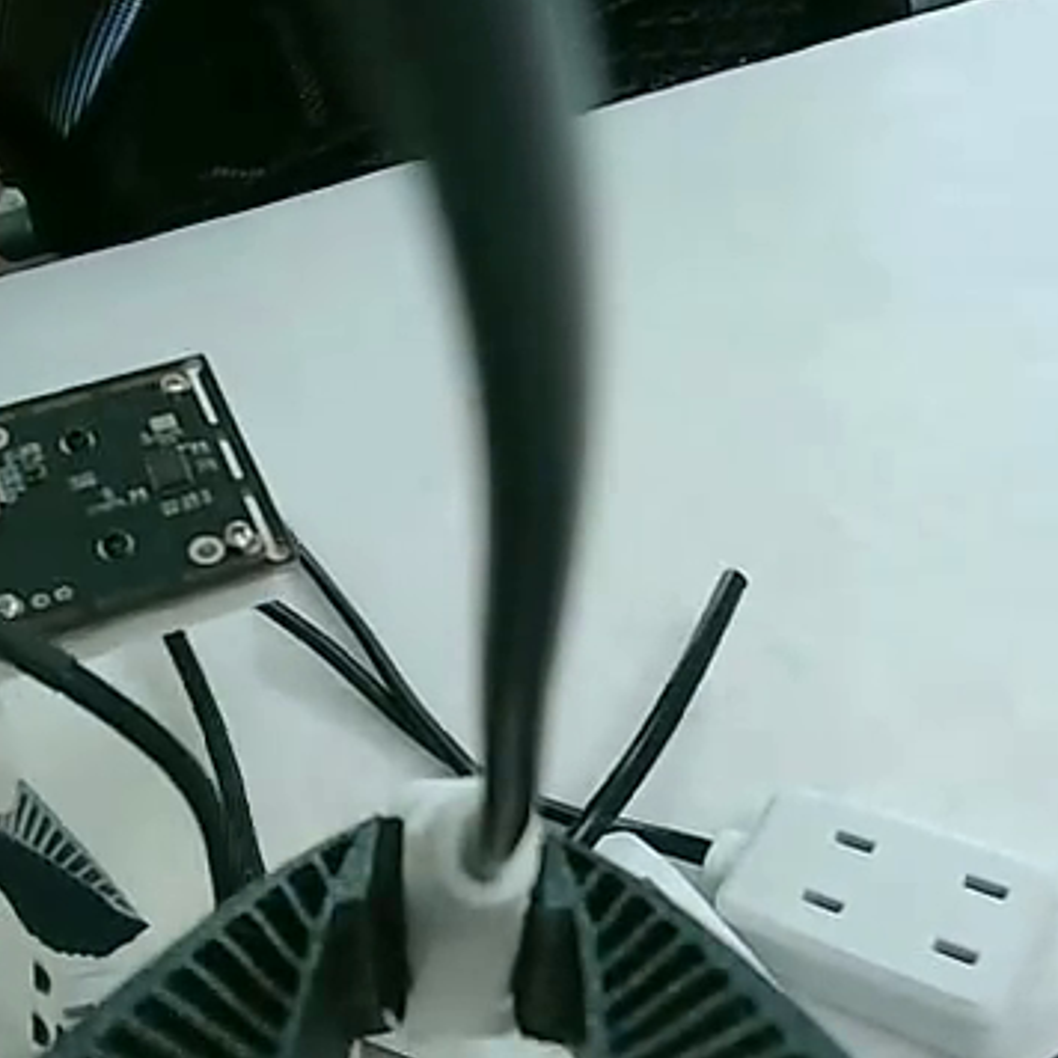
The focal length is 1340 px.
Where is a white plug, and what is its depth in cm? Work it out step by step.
Pixel: (468, 955)
Edges: (405, 913), (527, 910)
Size in pixels = sqrt((527 - 405)^2 + (913 - 910)^2) = 122 px
True size ≈ 1.2 cm
Distance from the camera = focal length * true size / size in pixels = 1340 * 1.2 / 122 = 13.2 cm
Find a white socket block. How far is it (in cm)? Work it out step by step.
Pixel: (893, 907)
Edges: (705, 856), (1041, 977)
Size in pixels = sqrt((1041 - 705)^2 + (977 - 856)^2) = 357 px
True size ≈ 5.7 cm
Distance from the camera = focal length * true size / size in pixels = 1340 * 5.7 / 357 = 21.4 cm
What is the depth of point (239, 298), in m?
0.40
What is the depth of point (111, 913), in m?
0.25
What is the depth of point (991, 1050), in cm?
20.6
